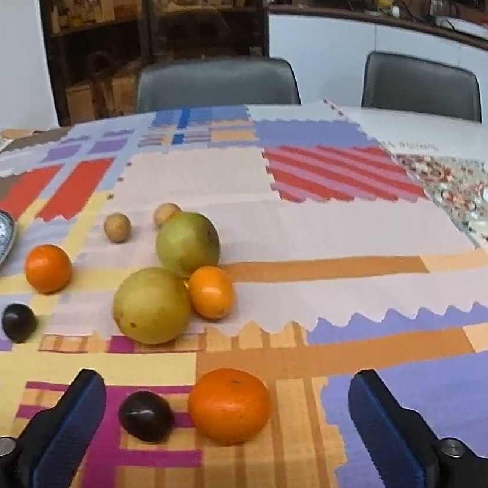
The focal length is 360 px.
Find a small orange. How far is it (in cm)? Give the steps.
Location: (229, 404)
Edges: (193, 388), (266, 424)
Size in the image = √((266 − 193)² + (424 − 388)²) = 81 px
Physical size ≈ 4.0 cm
Distance from the camera = focal length × physical size ÷ size in the image = 360 × 4.0 ÷ 81 = 17.8 cm
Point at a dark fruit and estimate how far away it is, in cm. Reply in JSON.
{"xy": [145, 414], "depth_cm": 16.7}
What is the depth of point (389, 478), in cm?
7.5
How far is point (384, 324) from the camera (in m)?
0.235
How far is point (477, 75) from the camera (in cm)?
104.4
